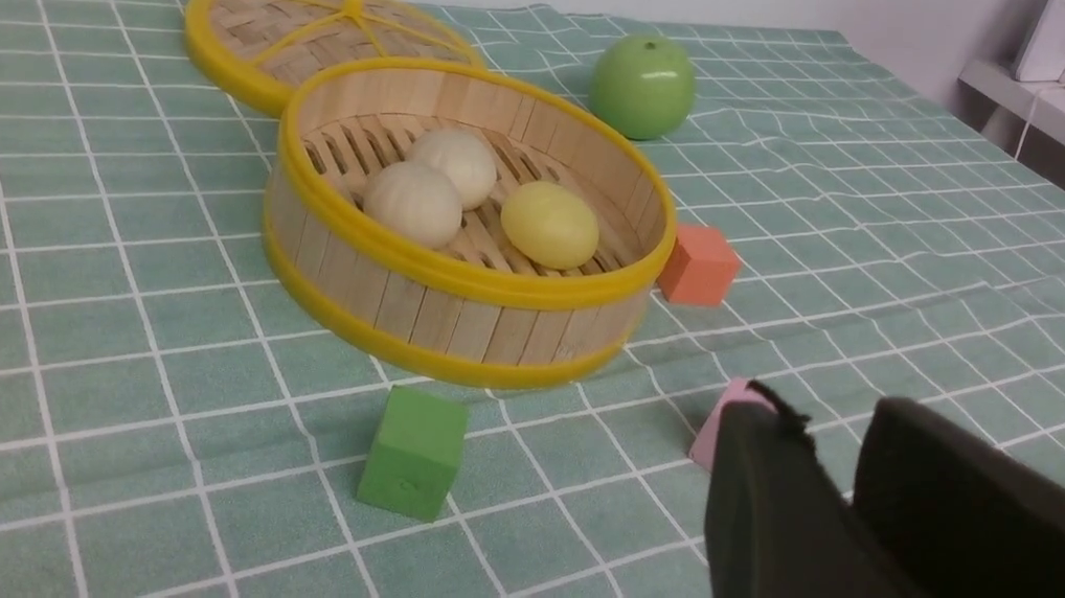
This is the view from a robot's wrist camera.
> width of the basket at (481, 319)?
195 mm.
